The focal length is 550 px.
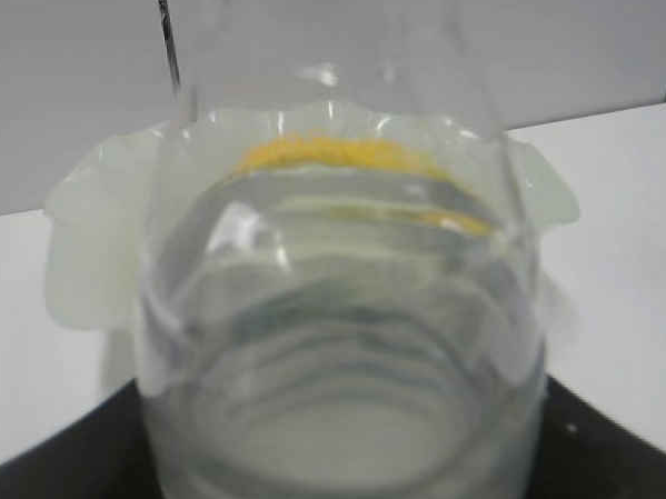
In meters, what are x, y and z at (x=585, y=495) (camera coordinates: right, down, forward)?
(0.032, 0.031, 0.072)

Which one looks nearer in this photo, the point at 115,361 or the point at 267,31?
the point at 115,361

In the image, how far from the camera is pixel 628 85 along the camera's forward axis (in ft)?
1.43

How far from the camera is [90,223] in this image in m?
0.22

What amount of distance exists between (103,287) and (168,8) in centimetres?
17.0

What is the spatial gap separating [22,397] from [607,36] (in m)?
0.43

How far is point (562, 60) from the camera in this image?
398 millimetres

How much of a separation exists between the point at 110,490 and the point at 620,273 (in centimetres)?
25.2

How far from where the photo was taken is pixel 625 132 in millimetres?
396

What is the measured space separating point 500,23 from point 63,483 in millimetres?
376

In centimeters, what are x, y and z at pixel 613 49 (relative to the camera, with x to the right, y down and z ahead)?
(21.1, -15.1, 41.0)

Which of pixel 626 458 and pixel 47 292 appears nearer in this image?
pixel 626 458

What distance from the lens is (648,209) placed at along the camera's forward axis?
30.9 cm

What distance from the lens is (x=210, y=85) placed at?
0.33 meters

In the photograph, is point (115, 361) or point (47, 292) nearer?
point (47, 292)

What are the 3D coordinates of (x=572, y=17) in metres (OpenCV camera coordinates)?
(0.168, -0.163, 0.381)

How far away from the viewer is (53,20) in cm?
27.6

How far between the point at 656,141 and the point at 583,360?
24.1 centimetres

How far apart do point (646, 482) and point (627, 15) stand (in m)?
0.42

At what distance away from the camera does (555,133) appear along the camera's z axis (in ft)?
1.29

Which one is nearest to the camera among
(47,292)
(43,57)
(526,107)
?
(47,292)

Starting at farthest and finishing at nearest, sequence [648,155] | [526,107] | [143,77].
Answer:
[526,107] → [648,155] → [143,77]

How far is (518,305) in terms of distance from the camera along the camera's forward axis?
24.1cm
